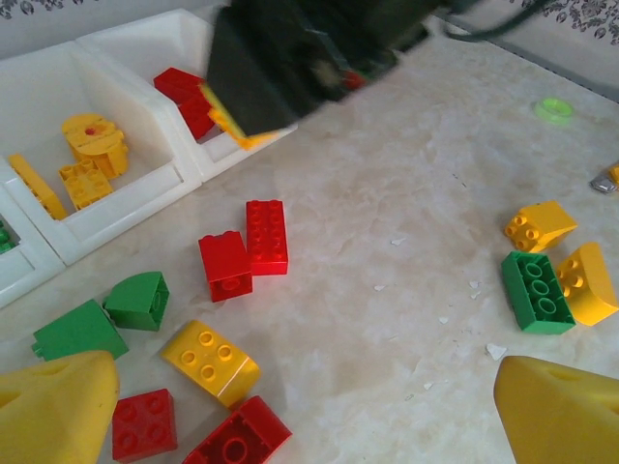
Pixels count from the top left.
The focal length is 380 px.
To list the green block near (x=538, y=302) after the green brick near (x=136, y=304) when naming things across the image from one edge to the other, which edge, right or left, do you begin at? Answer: Left.
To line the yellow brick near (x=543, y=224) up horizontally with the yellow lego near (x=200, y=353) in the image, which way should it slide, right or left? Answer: Left.
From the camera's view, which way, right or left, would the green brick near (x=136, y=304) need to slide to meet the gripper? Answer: Right.
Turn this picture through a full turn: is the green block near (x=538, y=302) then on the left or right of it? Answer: Right.
